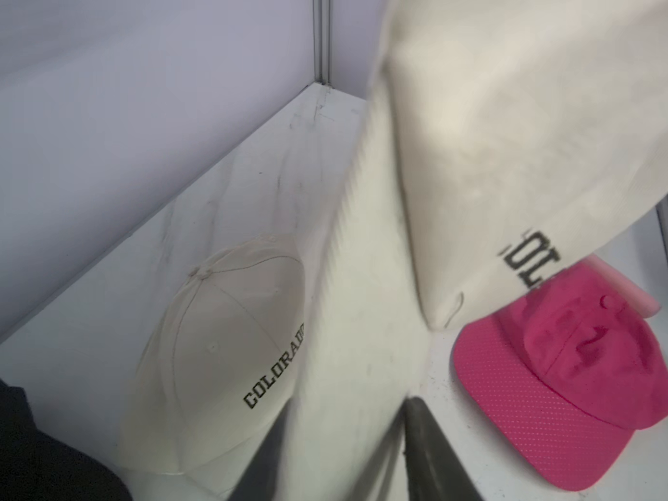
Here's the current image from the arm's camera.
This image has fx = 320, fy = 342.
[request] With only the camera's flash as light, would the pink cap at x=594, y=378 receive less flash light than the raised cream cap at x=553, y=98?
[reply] yes
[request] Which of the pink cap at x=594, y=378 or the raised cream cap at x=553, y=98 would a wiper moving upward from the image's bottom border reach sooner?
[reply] the pink cap
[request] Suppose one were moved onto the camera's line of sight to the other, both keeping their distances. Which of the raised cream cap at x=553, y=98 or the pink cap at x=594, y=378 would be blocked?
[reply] the pink cap
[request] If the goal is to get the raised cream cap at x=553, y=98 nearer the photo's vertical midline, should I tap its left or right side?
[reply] right
